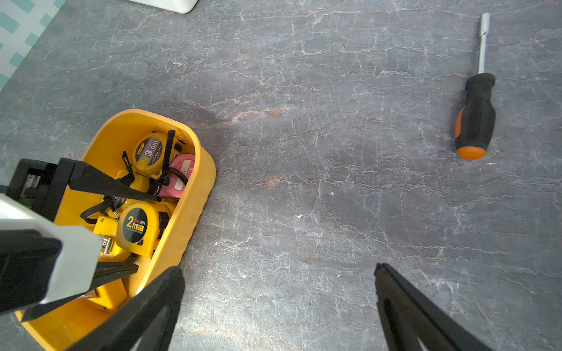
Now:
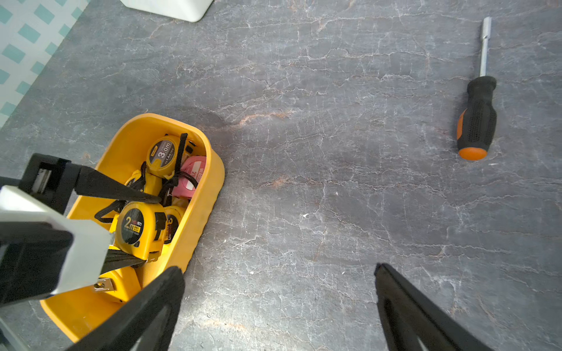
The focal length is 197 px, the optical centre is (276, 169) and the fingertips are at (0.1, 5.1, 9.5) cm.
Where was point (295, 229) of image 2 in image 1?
[289, 230]
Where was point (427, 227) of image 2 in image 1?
[425, 228]
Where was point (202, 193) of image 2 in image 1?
[191, 194]
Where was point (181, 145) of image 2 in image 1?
[168, 143]
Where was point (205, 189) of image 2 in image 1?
[194, 189]
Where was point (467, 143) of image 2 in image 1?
[466, 142]
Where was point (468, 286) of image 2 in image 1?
[466, 288]
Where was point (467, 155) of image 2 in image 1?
[465, 154]
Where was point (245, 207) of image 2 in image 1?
[237, 208]
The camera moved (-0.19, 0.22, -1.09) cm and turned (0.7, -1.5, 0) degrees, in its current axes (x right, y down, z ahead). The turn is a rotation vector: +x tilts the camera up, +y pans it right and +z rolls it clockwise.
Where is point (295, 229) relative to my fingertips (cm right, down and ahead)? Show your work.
Same point in image 1: (289, 230)
Lens distortion: small
Without the rotation = (289, 230) rotated by (-0.7, 1.5, 0) degrees = (294, 233)
Disparity in y = 233 − 229 = 4 px, too small to triangulate
Depth by eye ≈ 25.1 cm
Right of the camera ≈ 2.4 cm
Down from the camera ≈ 7.1 cm
Offset = (right, down, depth) − fingertips = (2.4, 7.1, 25.1) − (0.1, 5.1, 9.5) = (2.3, 2.0, 15.6) cm
Between the fingers? no
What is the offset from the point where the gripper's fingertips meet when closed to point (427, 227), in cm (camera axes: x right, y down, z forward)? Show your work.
Same point in image 1: (425, 228)
Lens distortion: small
Without the rotation = (425, 228) rotated by (-0.7, 1.5, 0) degrees = (434, 232)
Disparity in x = 434 − 427 = 7 px, too small to triangulate
Depth by eye ≈ 22.1 cm
Right of the camera ≈ 17.0 cm
Down from the camera ≈ 6.1 cm
Offset = (right, down, depth) − fingertips = (17.0, 6.1, 22.1) − (0.1, 5.1, 9.5) = (16.9, 1.0, 12.6) cm
Between the fingers? no
